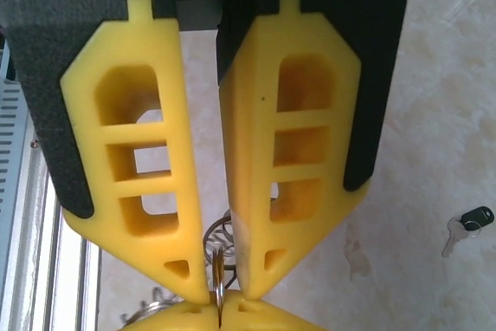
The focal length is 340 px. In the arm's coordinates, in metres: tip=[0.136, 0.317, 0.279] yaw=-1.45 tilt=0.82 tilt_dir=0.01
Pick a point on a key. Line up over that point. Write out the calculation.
Key: at (467, 226)
Where the gripper would land: (188, 308)
Error right in the picture ≈ 0.330 m
Error up in the picture ≈ 0.090 m
Picture right, in the arm's axes = (cos(yaw), sin(yaw)) = (cos(-1.45), sin(-1.45)) = (0.121, -0.993)
Picture up, in the arm's axes = (-sin(yaw), cos(yaw)) = (0.993, 0.121)
Move = error right × picture right + error up × picture up = 0.330 × (0.121, -0.993) + 0.090 × (0.993, 0.121) = (0.129, -0.317) m
Goal = tip + move = (0.136, 0.317) + (0.129, -0.317) = (0.265, 0.000) m
Distance to move = √(0.129² + (-0.317)²) = 0.342 m
Lined up to begin with (within 0.02 m)? 0.342 ≥ 0.02, so no
